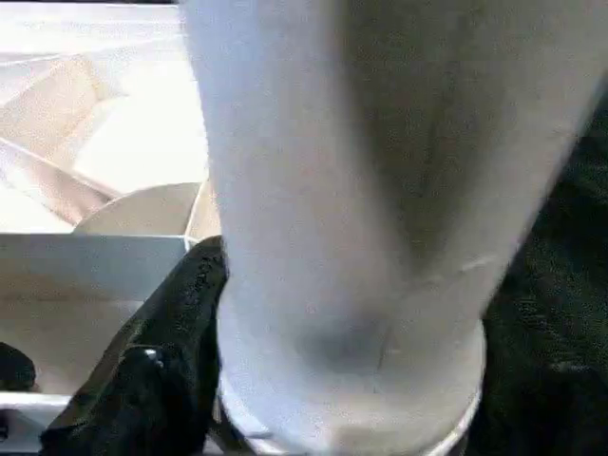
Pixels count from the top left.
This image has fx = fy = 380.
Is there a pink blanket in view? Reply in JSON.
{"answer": "no"}
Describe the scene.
A large, pale, smooth object that narrows toward the bottom fills the middle of the view, with a shadow down its front. Dark, glossy black shapes sit on both sides of its lower end. On the left are light-coloured open boxes or compartments, partly washed out by bright light.
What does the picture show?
It shows a close-up of a pale, tapering object between dark shapes, with light open boxes on the left.
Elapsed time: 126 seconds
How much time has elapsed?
126 seconds have elapsed.
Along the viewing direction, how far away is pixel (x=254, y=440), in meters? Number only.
0.074
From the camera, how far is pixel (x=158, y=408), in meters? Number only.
0.065
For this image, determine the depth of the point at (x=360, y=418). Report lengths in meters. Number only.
0.070
